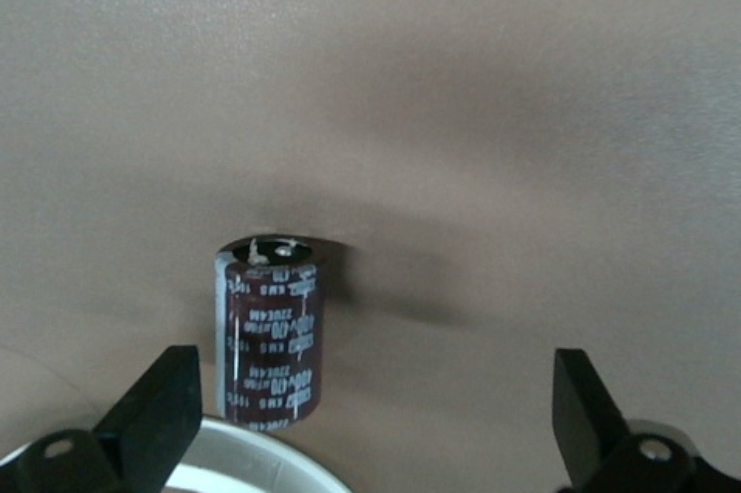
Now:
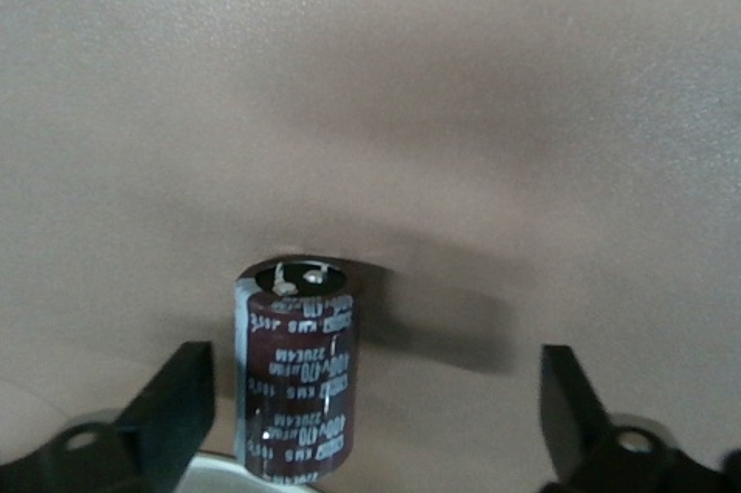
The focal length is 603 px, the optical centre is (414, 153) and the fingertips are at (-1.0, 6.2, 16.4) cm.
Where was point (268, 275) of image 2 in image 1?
[244, 250]
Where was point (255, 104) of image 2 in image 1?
[232, 103]
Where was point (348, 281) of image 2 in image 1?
[313, 253]
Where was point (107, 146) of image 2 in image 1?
[104, 141]
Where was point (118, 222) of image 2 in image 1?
[114, 207]
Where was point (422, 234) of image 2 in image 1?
[380, 214]
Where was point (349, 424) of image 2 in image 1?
[316, 377]
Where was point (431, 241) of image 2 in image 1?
[388, 219]
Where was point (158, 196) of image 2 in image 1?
[149, 184]
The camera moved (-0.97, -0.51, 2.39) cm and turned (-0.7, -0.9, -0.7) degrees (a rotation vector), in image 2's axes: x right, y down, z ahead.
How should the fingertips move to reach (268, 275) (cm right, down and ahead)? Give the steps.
Same point in image 1: (244, 250)
Lens distortion: small
Corrected for the turn = (244, 250) rotated by (0.7, 0.9, 0.7) degrees = (253, 240)
Disparity in y = 240 - 275 = -35 px
Pixels from centre = 240 - 153 = 87 px
Depth = (focal length · move down - pixels from centre · move ahead) / disparity = (603 · (-0.51) - 87 · 2.39) / (-35) = (-307.53 - 207.93) / (-35) = -515.46 / (-35) = 14.7 cm
Right of the camera = (x - centre x) · depth / focal length = (268 - 414) · 14.7 / 603 = -3.6 cm
Down from the camera = (y - centre y) · depth / focal length = (275 - 153) · 14.7 / 603 = 3.0 cm
Offset = (right, down, depth) - fingertips = (-3.6, 3.0, 14.7) - (-1.0, 6.2, 16.4) = (-2.6, -3.2, -1.7) cm
Between the fingers? no
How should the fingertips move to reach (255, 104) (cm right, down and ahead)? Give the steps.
Same point in image 1: (232, 103)
Lens distortion: small
Corrected for the turn = (232, 103) rotated by (0.7, 0.9, 0.7) degrees = (243, 94)
Disparity in x = 243 - 255 = -12 px
Pixels from centre = 243 - 414 = -171 px
Depth = (focal length · move right - pixels from centre · move ahead) / disparity = (603 · (-0.97) - (-171) · 2.39) / (-12) = (-584.91 - (-408.69)) / (-12) = -176.22 / (-12) = 14.7 cm
Right of the camera = (x - centre x) · depth / focal length = (255 - 414) · 14.7 / 603 = -3.9 cm
Down from the camera = (y - centre y) · depth / focal length = (104 - 153) · 14.7 / 603 = -1.2 cm
Offset = (right, down, depth) - fingertips = (-3.9, -1.2, 14.7) - (-1.0, 6.2, 16.4) = (-2.9, -7.4, -1.7) cm
Between the fingers? no
